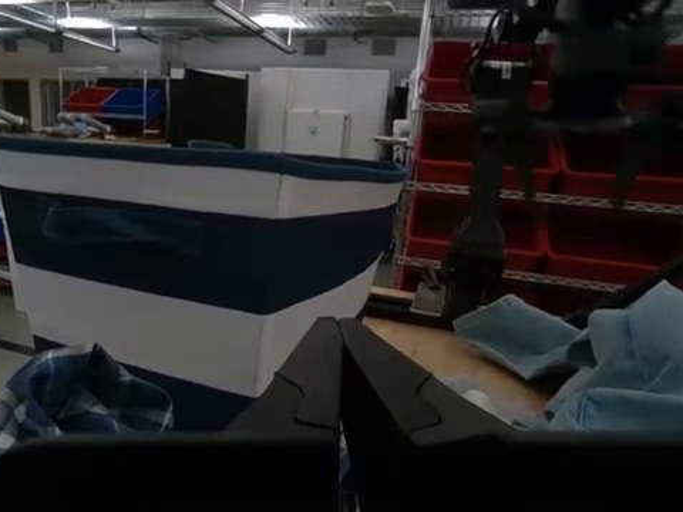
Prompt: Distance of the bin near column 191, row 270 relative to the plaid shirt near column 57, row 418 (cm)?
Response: 12.9 cm

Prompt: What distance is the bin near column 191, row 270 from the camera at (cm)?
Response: 28.8 cm

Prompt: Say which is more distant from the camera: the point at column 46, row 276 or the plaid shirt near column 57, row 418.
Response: the point at column 46, row 276

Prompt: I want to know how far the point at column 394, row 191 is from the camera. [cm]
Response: 36.4 cm

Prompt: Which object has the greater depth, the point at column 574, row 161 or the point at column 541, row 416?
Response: the point at column 574, row 161

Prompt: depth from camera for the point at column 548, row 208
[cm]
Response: 196.1 cm

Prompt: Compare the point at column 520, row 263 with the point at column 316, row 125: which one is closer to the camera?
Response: the point at column 520, row 263

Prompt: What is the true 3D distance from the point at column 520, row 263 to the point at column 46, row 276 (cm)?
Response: 185.7 cm

